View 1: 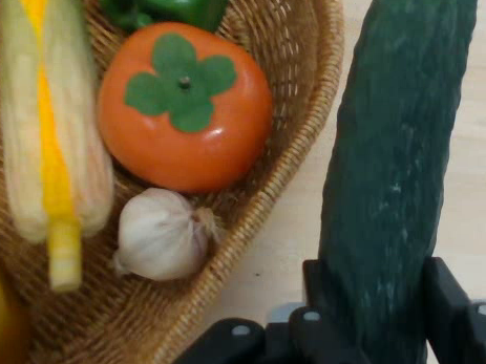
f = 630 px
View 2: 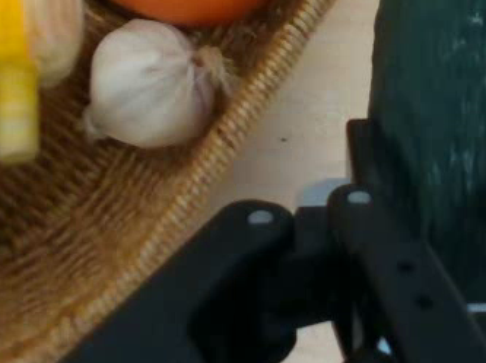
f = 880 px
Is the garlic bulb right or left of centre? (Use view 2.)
left

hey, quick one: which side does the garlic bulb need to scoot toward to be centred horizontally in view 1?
right

